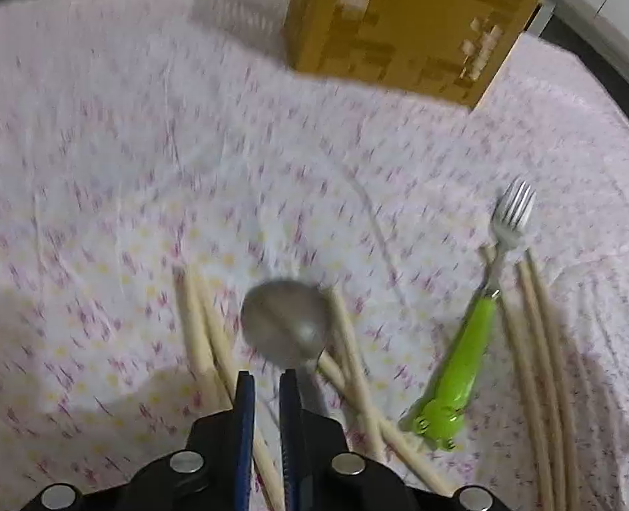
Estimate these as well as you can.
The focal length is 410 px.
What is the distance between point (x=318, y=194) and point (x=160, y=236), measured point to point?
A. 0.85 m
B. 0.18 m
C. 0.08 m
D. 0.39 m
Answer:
C
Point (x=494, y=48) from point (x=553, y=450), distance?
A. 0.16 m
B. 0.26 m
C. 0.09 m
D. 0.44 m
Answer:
B
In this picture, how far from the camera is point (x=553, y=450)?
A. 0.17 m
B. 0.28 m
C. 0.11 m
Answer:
A
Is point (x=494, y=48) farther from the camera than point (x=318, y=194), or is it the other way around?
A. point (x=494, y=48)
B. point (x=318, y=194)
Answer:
A
